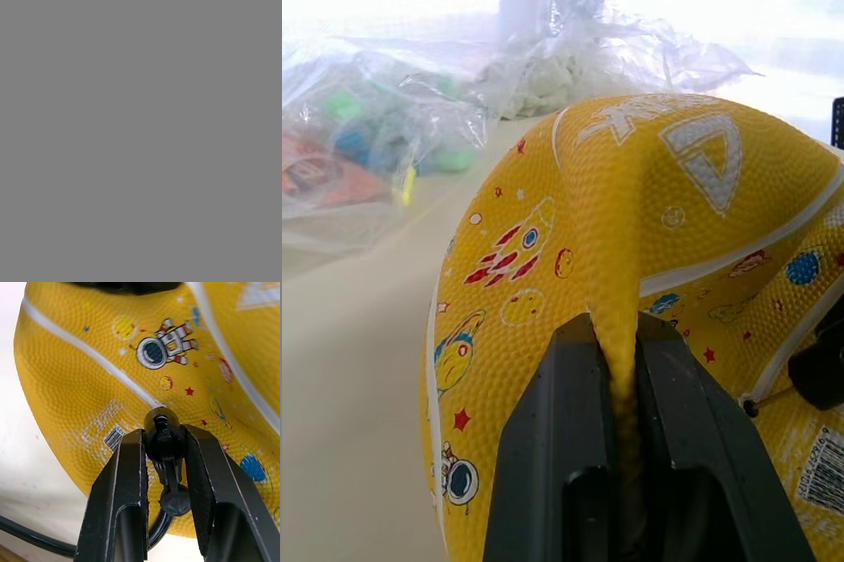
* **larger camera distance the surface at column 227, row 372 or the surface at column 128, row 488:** The surface at column 227, row 372
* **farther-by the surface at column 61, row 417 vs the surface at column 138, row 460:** 5 cm
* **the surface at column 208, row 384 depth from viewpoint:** 11 cm
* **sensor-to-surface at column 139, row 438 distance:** 9 cm
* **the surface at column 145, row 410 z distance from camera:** 13 cm
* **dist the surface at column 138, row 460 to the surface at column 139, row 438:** 2 cm
